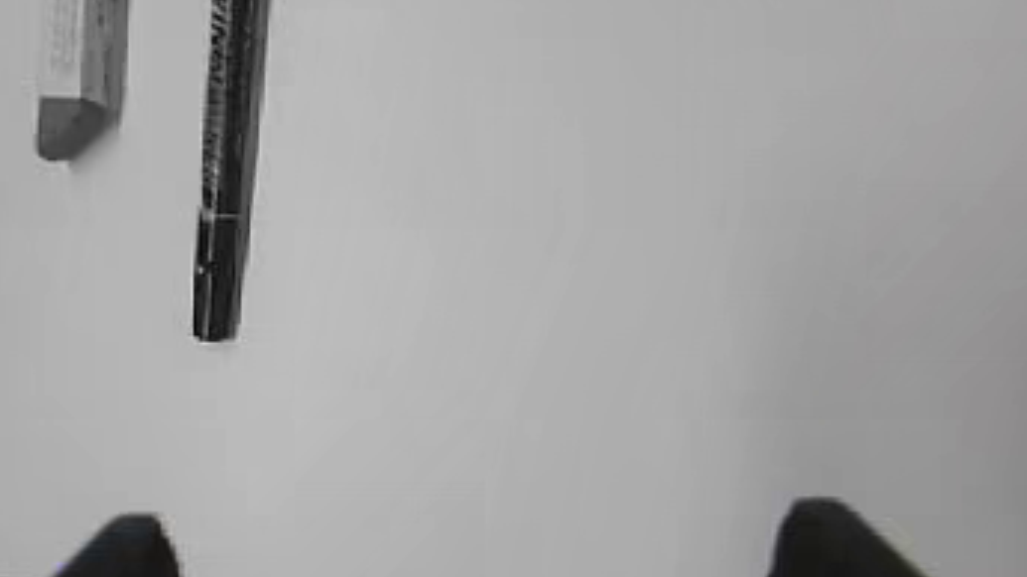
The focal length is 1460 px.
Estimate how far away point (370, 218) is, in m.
0.322
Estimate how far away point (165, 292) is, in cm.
32.8
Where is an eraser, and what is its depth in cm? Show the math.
Pixel: (84, 16)
Opposite edges: (43, 9), (123, 12)
Apparent size = √((123 - 43)² + (12 - 9)²) = 80 px
True size ≈ 1.8 cm
Depth = focal length · true size / apparent size = 1460 · 1.8 / 80 = 32.9 cm
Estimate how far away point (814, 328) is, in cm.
31.0
